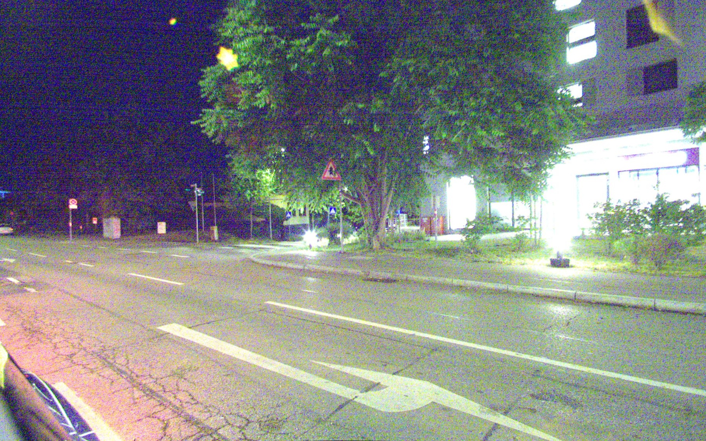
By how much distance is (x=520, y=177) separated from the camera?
34.6 ft

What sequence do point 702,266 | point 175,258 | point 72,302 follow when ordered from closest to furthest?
1. point 72,302
2. point 702,266
3. point 175,258

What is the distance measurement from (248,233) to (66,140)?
68.9ft

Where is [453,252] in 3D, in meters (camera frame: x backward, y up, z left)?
(-12.05, -1.06, -3.48)

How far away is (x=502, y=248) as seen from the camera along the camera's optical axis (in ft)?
40.9

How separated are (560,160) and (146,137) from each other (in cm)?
3451

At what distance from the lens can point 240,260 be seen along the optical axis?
13.8 metres

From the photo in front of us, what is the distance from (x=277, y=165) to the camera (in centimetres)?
1413

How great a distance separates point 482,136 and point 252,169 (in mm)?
8847

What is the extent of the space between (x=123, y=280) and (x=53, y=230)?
1796 inches

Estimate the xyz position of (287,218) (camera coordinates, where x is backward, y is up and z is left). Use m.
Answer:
(-38.66, 0.07, 6.32)

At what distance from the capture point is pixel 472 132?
8439mm

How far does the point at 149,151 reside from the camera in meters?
29.5

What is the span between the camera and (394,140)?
33.9 ft

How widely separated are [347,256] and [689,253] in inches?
328

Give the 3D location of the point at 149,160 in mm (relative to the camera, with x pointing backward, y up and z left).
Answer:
(-31964, 4948, 17264)

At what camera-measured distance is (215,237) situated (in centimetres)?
3347

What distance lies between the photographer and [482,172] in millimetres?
12997

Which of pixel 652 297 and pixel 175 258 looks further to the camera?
pixel 175 258

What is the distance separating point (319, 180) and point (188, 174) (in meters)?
21.6

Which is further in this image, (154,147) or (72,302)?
(154,147)

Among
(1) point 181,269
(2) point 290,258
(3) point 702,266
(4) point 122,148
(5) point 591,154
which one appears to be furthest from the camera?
(4) point 122,148

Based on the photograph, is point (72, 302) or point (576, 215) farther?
point (576, 215)
